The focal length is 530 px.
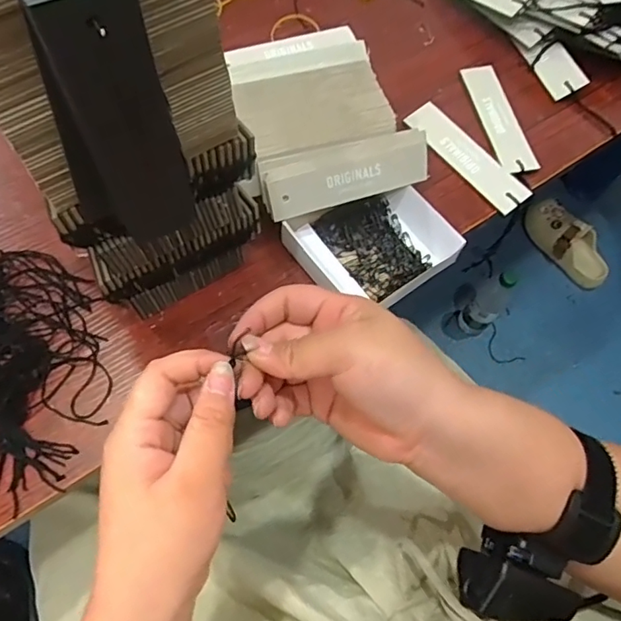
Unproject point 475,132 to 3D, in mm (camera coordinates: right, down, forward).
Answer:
(151, -162, 481)

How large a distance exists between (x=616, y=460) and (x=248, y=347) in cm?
21.3

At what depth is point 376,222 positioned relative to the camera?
1.418 feet

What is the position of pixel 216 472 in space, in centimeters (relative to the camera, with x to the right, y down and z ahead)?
(-4.4, 7.5, 24.6)

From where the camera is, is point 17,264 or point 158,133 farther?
point 17,264

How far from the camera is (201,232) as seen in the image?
336 millimetres

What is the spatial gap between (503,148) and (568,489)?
1.027 ft

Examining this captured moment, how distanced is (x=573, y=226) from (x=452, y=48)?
0.859 meters

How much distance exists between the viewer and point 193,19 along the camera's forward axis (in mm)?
215

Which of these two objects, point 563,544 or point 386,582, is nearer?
point 563,544

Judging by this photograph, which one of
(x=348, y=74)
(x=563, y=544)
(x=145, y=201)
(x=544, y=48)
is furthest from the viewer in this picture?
(x=544, y=48)

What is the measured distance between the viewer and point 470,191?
1.494 ft

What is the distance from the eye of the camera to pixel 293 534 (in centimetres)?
50.4

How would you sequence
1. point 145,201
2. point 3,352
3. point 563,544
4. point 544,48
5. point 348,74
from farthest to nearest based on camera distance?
point 544,48, point 348,74, point 3,352, point 563,544, point 145,201

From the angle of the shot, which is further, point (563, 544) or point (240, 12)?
point (240, 12)

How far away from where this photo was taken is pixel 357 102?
40.6 centimetres

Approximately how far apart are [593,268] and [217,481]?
1252 millimetres

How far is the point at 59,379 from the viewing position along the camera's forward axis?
36.5 centimetres

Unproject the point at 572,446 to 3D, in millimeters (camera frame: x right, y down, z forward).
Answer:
(141, 73, 283)

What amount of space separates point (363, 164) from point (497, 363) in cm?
88.8

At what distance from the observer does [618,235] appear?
1.368 m

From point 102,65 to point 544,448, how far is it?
0.863ft

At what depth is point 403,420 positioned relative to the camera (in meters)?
0.259
